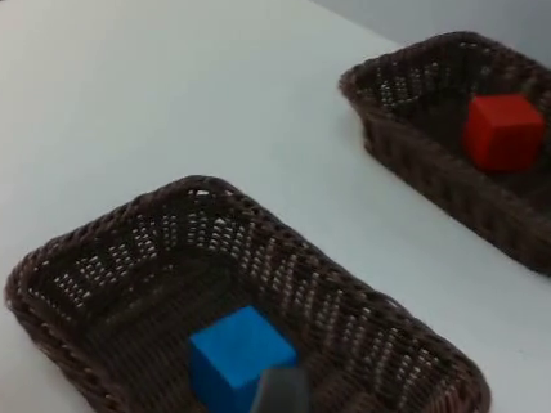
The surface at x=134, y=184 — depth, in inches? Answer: 27.7
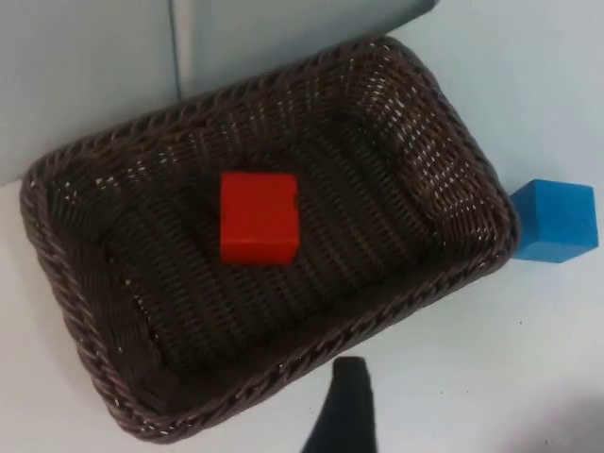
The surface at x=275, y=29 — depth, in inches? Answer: 17.9
